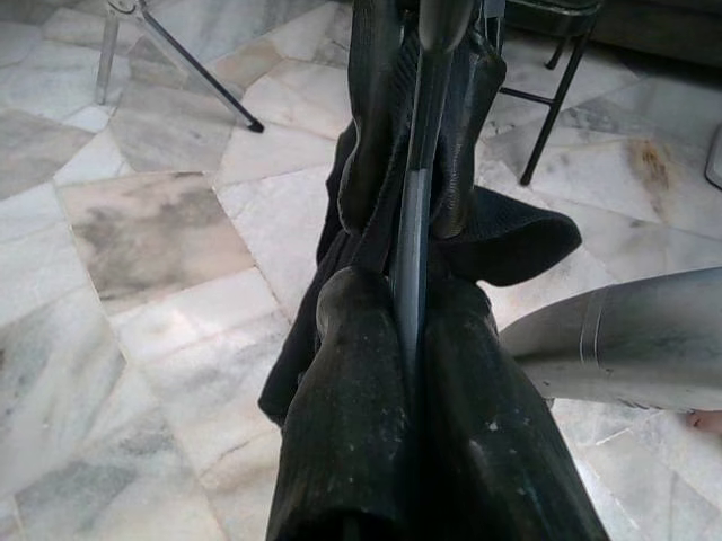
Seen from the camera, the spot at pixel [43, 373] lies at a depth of 882 mm.
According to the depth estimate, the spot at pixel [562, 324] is 367 mm from the camera.
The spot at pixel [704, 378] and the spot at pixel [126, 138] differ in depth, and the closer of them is the spot at pixel [704, 378].
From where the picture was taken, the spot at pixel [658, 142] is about 1172 mm away.
